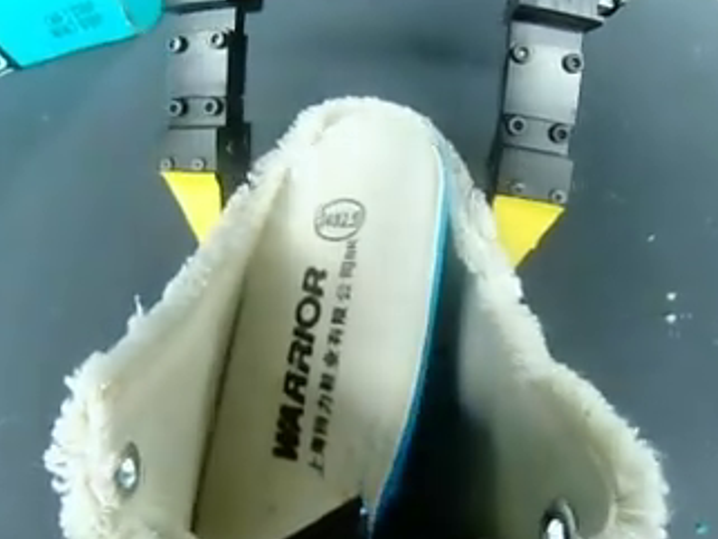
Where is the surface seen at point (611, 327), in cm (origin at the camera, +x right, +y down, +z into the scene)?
(9.3, 1.9, 15.7)

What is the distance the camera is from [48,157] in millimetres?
218

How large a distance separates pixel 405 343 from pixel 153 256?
125 mm

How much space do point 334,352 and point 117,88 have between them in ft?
0.725

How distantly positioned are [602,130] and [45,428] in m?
0.277

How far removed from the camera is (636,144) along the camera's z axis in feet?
0.625

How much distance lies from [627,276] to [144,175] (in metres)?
0.212

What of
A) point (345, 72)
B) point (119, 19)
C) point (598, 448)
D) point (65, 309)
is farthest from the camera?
point (119, 19)

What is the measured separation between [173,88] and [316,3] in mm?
159

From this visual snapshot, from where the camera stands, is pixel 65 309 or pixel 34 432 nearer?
pixel 34 432

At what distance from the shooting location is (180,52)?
4.78 inches

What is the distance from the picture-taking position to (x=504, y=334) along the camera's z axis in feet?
0.294

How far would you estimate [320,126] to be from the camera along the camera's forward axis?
0.433 feet

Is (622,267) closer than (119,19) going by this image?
Yes

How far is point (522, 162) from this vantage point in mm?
116

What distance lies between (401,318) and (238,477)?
53 millimetres

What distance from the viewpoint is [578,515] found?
0.061m

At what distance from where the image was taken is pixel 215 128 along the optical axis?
126 mm

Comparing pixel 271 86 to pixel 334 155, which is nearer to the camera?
pixel 334 155

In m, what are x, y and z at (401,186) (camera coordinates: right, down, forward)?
(0.011, -0.022, 0.126)

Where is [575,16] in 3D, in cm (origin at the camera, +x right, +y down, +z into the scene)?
(5.4, -6.7, 10.0)

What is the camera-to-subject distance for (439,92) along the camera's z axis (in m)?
0.206

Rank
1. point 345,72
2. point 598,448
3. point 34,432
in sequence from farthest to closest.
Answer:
point 345,72 → point 34,432 → point 598,448
